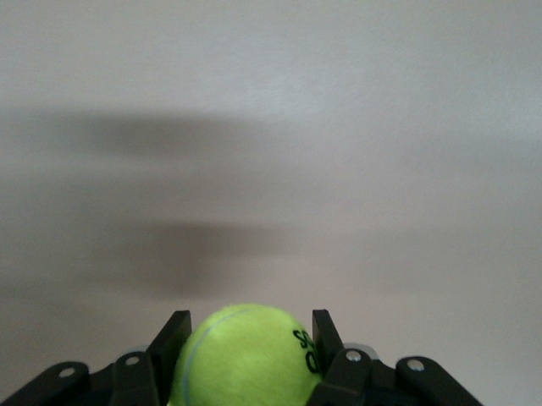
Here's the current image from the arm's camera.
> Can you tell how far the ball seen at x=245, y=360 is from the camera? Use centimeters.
Around 12.1 cm.
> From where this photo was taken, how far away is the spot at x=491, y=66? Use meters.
The depth is 0.283 m.
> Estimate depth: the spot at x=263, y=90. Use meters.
0.261 m, roughly.
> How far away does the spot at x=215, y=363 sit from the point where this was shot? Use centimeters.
That's 12.2 cm.
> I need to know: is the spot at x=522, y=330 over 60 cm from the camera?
No
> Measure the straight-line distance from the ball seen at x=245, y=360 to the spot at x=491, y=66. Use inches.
Looks like 12.4 in.
